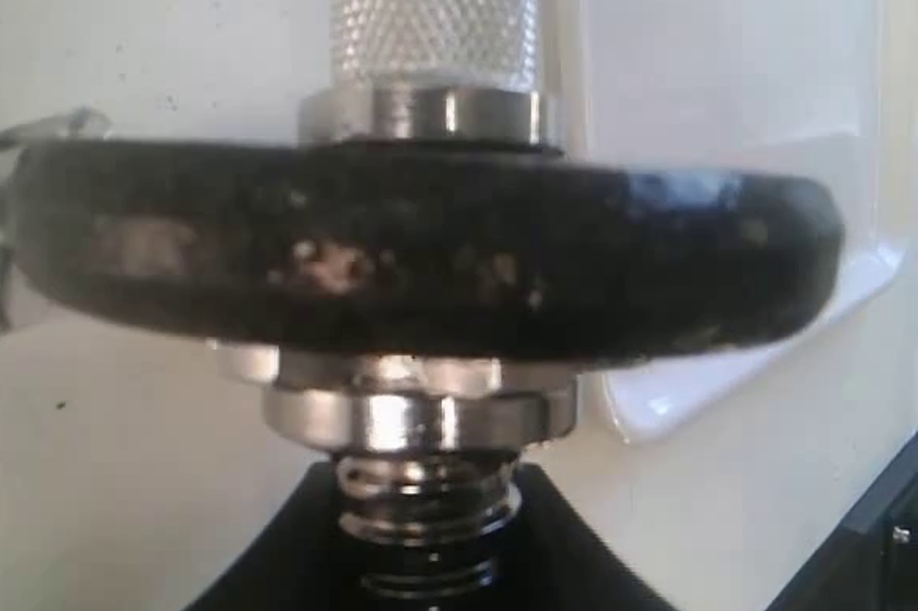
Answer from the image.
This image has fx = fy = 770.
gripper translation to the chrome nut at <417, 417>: 0.1 in left; 1.4 in up; 1.4 in back.
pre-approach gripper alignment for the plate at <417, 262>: 0.1 in left; 2.2 in up.
